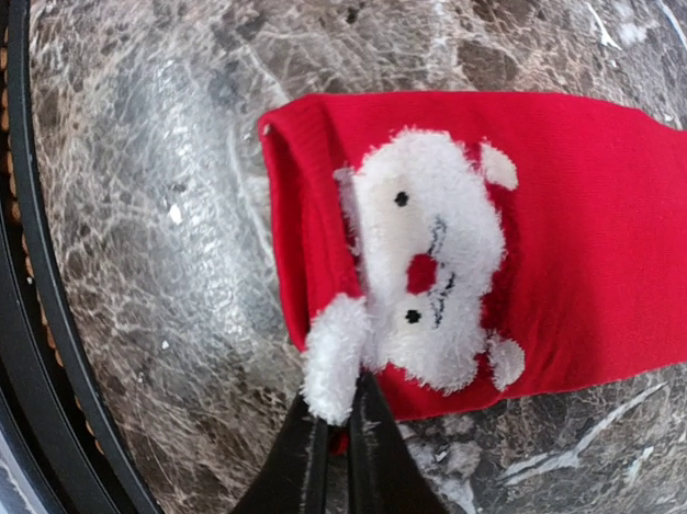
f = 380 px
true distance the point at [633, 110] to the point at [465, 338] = 0.081 m
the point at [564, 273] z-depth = 0.083 m
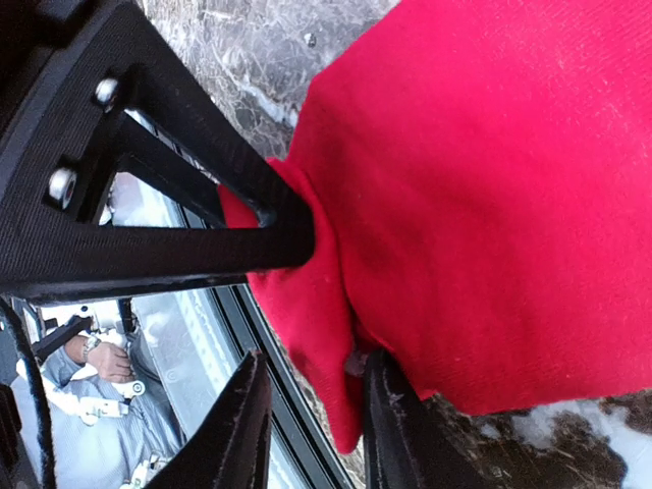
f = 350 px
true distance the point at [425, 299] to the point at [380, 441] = 0.032 m
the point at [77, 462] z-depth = 0.647 m
